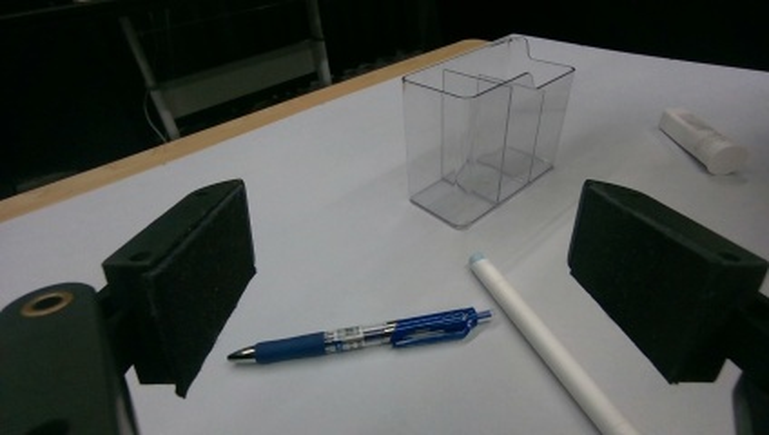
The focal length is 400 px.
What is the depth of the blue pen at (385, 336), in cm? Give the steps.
Real size ~ 14.4 cm
Endpoints: (236, 360), (487, 320)
Apparent size = sqrt((487 - 236)**2 + (360 - 320)**2) = 254 px
Depth = focal length * real size / apparent size = 400 * 14.4 / 254 = 22.7 cm
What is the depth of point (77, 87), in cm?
152.6
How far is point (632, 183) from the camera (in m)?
0.32
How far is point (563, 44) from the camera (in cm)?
63.0
